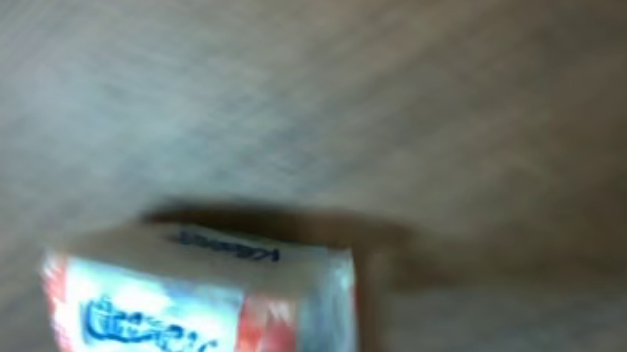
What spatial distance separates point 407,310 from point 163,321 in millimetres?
45

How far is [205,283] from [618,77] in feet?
0.243

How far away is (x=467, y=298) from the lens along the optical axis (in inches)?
4.26

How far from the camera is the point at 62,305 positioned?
109mm

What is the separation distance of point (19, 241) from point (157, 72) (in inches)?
2.43

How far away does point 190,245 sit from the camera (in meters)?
0.115

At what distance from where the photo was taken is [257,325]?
96mm

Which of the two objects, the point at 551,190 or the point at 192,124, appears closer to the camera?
the point at 551,190

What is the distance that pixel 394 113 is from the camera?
104mm

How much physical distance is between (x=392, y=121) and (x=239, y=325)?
44mm

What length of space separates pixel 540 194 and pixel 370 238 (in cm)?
3.1

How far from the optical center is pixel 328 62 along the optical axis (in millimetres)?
106

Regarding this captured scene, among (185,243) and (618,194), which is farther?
(185,243)

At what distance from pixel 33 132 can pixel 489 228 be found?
102mm

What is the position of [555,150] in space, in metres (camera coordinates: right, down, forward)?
(0.040, -0.004, 0.096)

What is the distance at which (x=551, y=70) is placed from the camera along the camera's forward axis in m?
0.094

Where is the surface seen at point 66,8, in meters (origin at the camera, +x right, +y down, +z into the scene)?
(-0.051, -0.035, 0.123)

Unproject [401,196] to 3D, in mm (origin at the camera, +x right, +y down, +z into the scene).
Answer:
(16, 4, 108)

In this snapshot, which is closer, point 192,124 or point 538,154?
point 538,154

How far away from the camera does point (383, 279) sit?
113 mm

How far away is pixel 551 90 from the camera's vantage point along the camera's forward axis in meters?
0.094
